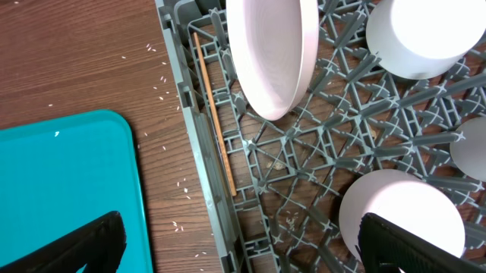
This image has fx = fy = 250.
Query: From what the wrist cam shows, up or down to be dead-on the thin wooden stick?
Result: It has to go up to point at the thin wooden stick.
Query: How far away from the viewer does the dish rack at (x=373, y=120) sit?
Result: About 13.0 in.
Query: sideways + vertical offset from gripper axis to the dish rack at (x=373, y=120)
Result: Aligning the claw with the dish rack at (x=373, y=120) in the end effector's frame takes 7.0 in right and 1.9 in down.
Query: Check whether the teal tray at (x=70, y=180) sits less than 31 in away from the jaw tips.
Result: yes
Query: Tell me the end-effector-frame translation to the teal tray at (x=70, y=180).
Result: Measured from the fingertips in the gripper frame, the teal tray at (x=70, y=180) lies 10.3 in left, 5.8 in down and 9.3 in forward.
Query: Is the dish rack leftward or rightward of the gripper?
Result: For the dish rack, it's right.
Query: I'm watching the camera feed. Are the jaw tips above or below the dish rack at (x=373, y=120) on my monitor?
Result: In the photo, the jaw tips are below the dish rack at (x=373, y=120).
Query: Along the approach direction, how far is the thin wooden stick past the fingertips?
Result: It's 12.3 in.
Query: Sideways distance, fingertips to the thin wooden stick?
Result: That's 2.6 in left.
